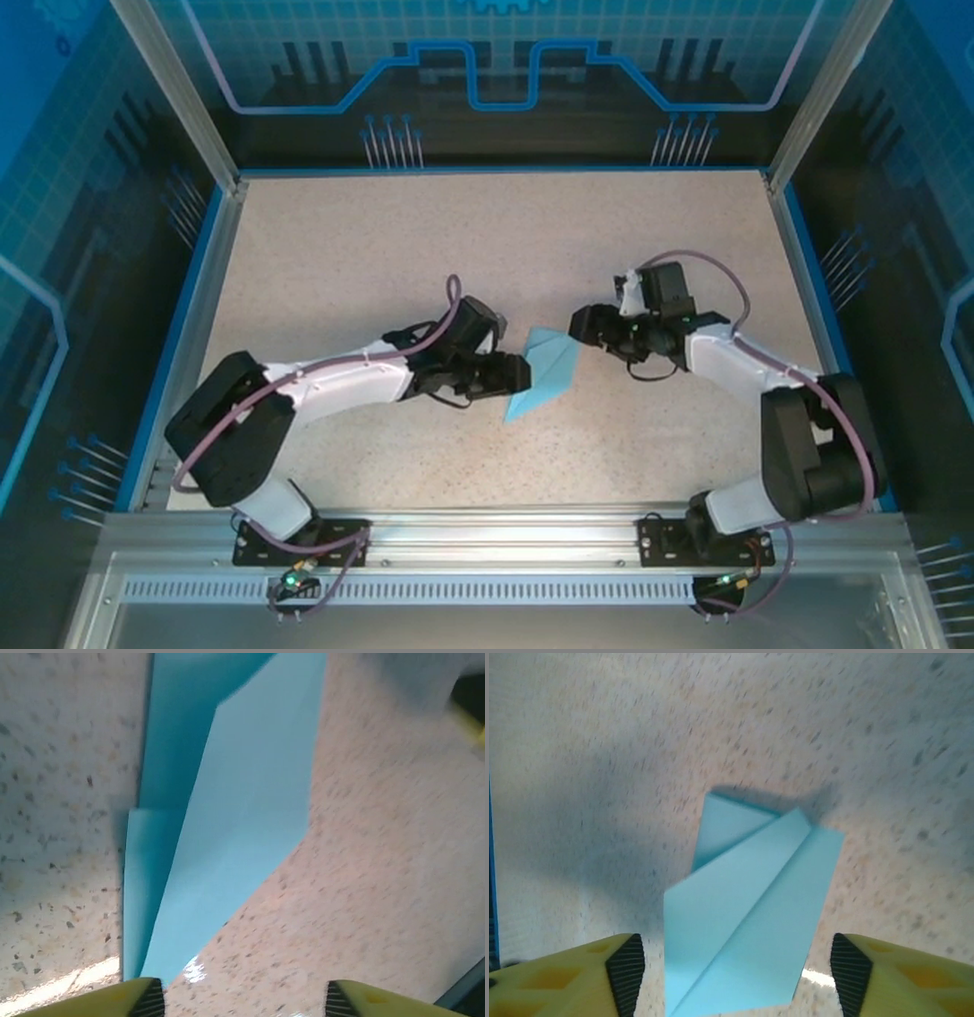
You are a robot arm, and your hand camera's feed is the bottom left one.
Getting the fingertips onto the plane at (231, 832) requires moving 0 inches left, 1 inch up and 3 inches forward.
